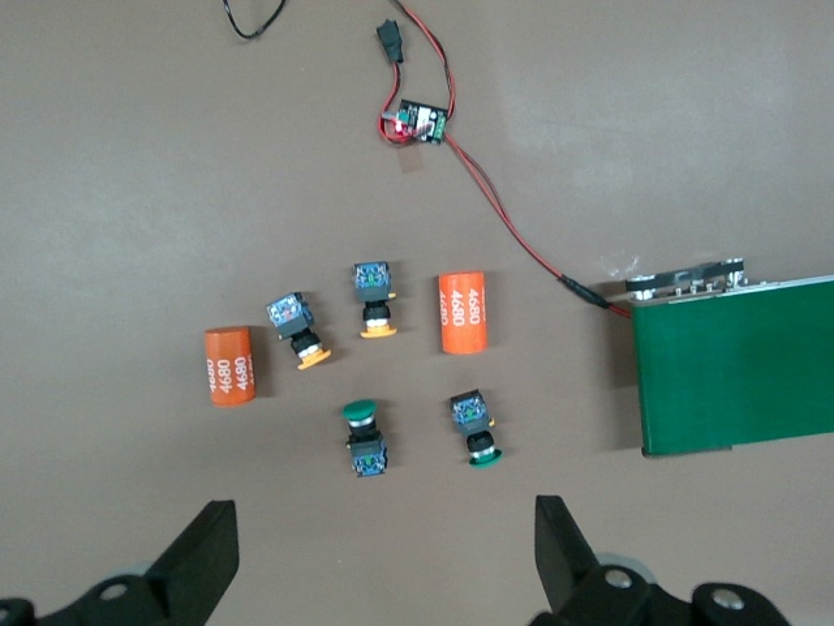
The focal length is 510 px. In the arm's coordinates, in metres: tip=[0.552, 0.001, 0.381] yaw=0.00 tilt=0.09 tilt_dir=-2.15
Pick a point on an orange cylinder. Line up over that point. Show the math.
Orange cylinder: pixel (461, 290)
Going straight down, the gripper lands at: (430, 315)
Gap right in the picture ≈ 0.033 m
Gap up in the picture ≈ 0.033 m
Picture right, in the arm's axes = (cos(yaw), sin(yaw)) = (cos(0.00), sin(0.00)) = (1.000, 0.000)
Picture up, in the arm's axes = (-sin(yaw), cos(yaw)) = (0.000, 1.000)
Move = gap right · picture right + gap up · picture up = 0.033 · (1.000, 0.000) + 0.033 · (0.000, 1.000) = (0.033, 0.033) m
Target = tip + move = (0.552, 0.001) + (0.033, 0.033) = (0.585, 0.034) m
Length of the move = √(0.033² + 0.033²) = 0.047 m
Lined up before the move (within 0.02 m)? 0.047 ≥ 0.02, so no
